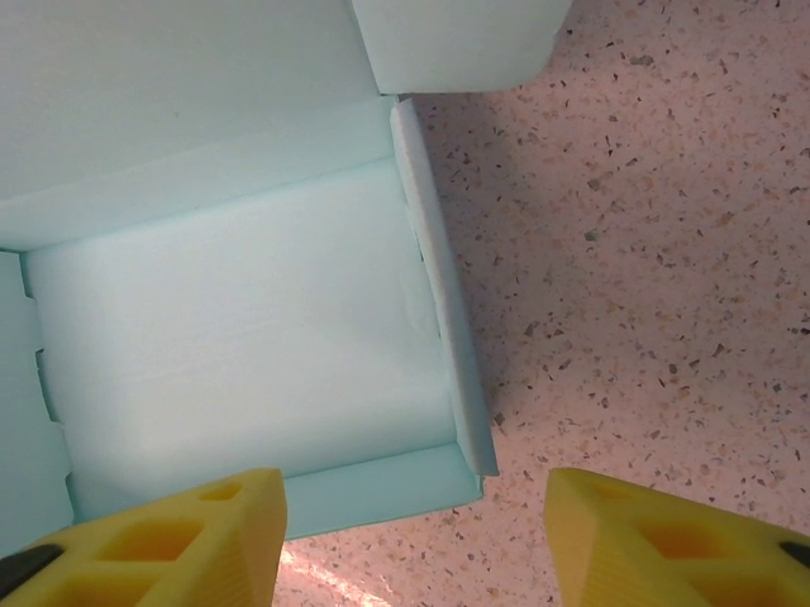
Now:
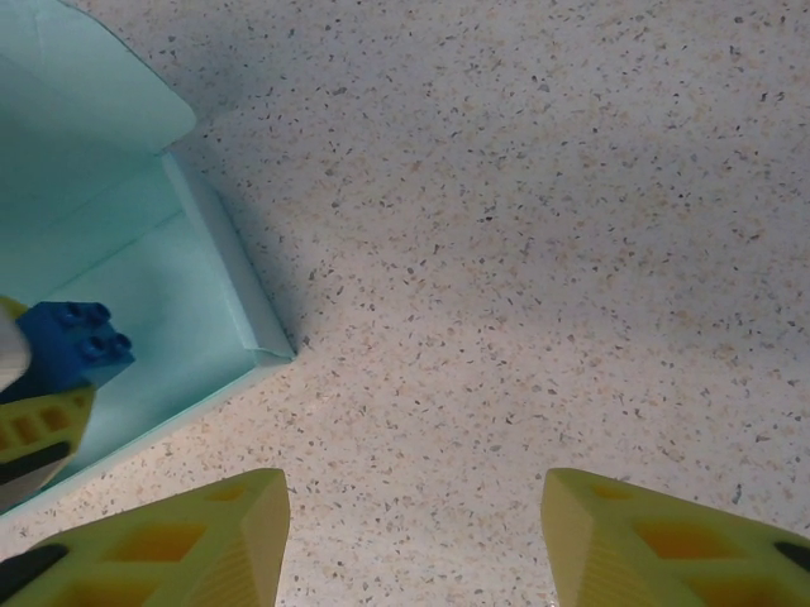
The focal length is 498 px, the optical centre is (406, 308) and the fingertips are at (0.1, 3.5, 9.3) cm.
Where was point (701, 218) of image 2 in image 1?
out of view
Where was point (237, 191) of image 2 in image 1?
[449, 165]
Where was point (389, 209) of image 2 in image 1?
[667, 270]
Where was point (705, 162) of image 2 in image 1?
out of view
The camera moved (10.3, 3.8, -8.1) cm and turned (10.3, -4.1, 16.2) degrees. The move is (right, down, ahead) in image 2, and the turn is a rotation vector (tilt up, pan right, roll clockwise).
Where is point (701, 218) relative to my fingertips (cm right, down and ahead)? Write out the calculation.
Same point in image 1: out of view, so can't triangulate
Depth by eye ≈ 21.3 cm
Right of the camera ≈ 12.8 cm
Down from the camera ≈ -3.9 cm
From the fingertips = (right, down, depth) - fingertips = (12.8, -3.9, 21.3) - (0.1, 3.5, 9.3) = (12.7, -7.4, 12.0) cm
Between the fingers? no
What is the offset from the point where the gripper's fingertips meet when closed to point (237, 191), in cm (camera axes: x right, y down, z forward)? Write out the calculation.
Same point in image 1: (449, 165)
Lens distortion: small
Without the rotation = (449, 165) rotated by (-10.3, 4.1, -16.2) degrees = (454, 245)
Parallax in x = 454 - 237 = 217 px
Pixels from centre = 454 - 406 = 48 px
Depth = (focal length × move right - pixels from centre × move ahead) / parallax = (498 × 10.3 - 48 × (-8.1)) / 217 = (5129.4 - (-388.8)) / 217 = 5518.2 / 217 = 25.4 cm
Right of the camera = (x - centre x) × depth / focal length = (237 - 406) × 25.4 / 498 = -8.6 cm
Down from the camera = (y - centre y) × depth / focal length = (191 - 308) × 25.4 / 498 = -6.0 cm
From the fingertips = (right, down, depth) - fingertips = (-8.6, -6.0, 25.4) - (0.1, 3.5, 9.3) = (-8.7, -9.5, 16.1) cm
Between the fingers? no
